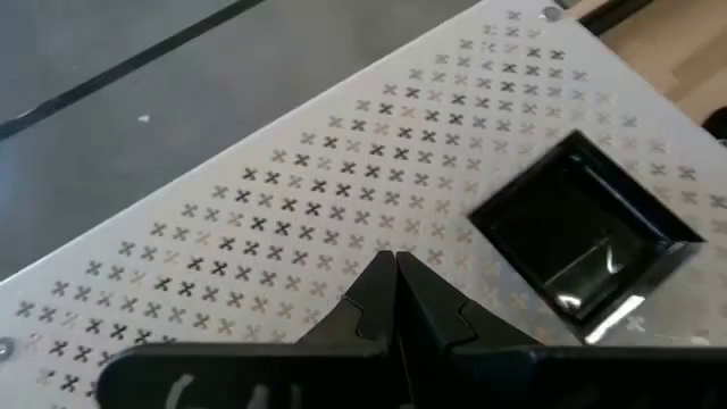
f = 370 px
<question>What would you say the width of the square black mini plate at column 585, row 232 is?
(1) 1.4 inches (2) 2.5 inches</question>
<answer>2</answer>
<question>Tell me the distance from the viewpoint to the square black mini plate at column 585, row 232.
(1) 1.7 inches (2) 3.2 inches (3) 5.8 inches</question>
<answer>3</answer>
